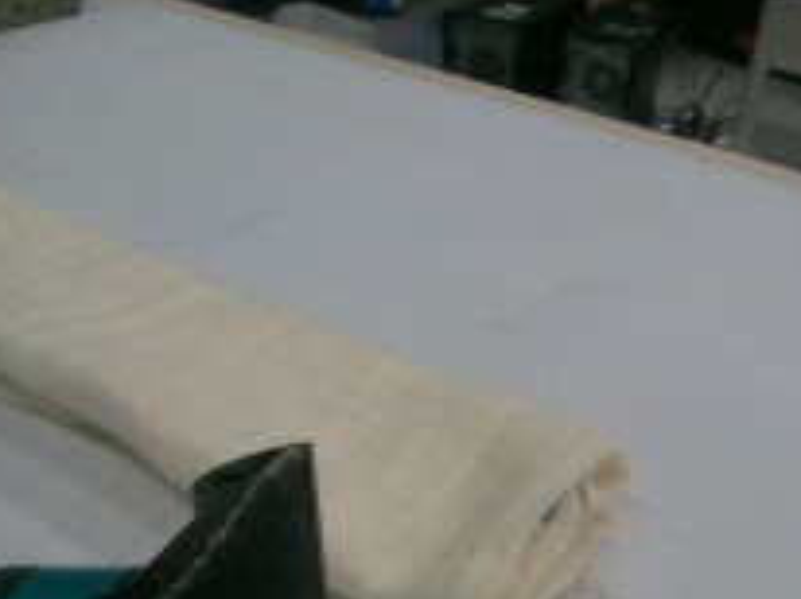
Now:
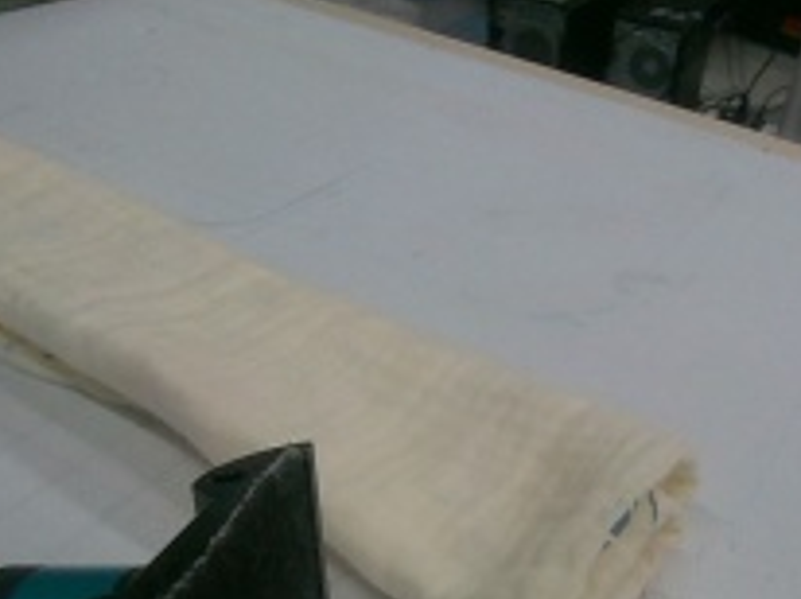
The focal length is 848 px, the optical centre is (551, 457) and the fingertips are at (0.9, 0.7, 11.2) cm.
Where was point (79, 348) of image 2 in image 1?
[30, 367]
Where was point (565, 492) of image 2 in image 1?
[499, 486]
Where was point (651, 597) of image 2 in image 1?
[586, 584]
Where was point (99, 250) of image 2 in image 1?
[48, 274]
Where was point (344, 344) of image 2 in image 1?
[289, 356]
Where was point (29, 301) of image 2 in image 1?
out of view
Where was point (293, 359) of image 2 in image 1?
[240, 373]
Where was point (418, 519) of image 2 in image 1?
[361, 517]
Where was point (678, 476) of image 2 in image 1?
[608, 469]
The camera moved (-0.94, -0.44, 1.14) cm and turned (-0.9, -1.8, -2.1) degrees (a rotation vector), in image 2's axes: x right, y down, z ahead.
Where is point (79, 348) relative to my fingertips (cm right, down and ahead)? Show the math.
In image 1: (30, 367)
Lens distortion: small
Corrected for the turn = (30, 367) rotated by (0.9, 1.8, 2.1) degrees = (69, 337)
Disparity in y = 337 - 348 = -11 px
Pixels from centre = 337 - 457 = -120 px
Depth = (focal length * move down - pixels from centre * move ahead) / disparity = (848 * (-0.44) - (-120) * 1.14) / (-11) = (-373.12 - (-136.8)) / (-11) = -236.32 / (-11) = 21.5 cm
Right of the camera = (x - centre x) * depth / focal length = (79 - 551) * 21.5 / 848 = -12.0 cm
Down from the camera = (y - centre y) * depth / focal length = (348 - 457) * 21.5 / 848 = -2.8 cm
Offset = (right, down, depth) - fingertips = (-12.0, -2.8, 21.5) - (0.9, 0.7, 11.2) = (-12.9, -3.5, 10.3) cm
Would closing now pinch that exact spot? no
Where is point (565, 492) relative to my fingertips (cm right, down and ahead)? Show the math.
In image 1: (499, 486)
Lens distortion: small
Corrected for the turn = (499, 486) rotated by (0.9, 1.8, 2.1) degrees = (525, 471)
Disparity in x = 525 - 565 = -40 px
Pixels from centre = 525 - 551 = -26 px
Depth = (focal length * move right - pixels from centre * move ahead) / disparity = (848 * (-0.94) - (-26) * 1.14) / (-40) = (-797.12 - (-29.64)) / (-40) = -767.48 / (-40) = 19.2 cm
Right of the camera = (x - centre x) * depth / focal length = (565 - 551) * 19.2 / 848 = 0.3 cm
Down from the camera = (y - centre y) * depth / focal length = (492 - 457) * 19.2 / 848 = 0.8 cm
Offset = (right, down, depth) - fingertips = (0.3, 0.8, 19.2) - (0.9, 0.7, 11.2) = (-0.6, 0.1, 8.0) cm
Would closing now pinch that exact spot? no
